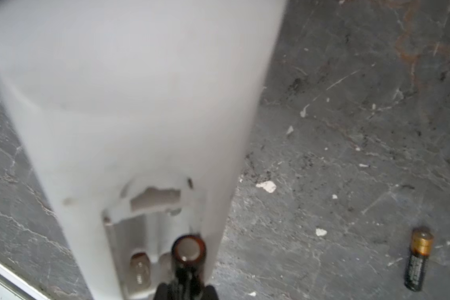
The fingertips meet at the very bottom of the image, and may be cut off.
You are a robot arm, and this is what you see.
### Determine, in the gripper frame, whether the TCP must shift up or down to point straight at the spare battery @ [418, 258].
The gripper should go down.

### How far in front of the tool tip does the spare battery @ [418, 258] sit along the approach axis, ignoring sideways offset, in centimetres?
6.5 centimetres.

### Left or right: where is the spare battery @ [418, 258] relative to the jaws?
I'd say right.

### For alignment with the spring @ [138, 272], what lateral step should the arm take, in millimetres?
About 17 millimetres to the left.

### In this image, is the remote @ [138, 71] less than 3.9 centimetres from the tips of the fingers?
no

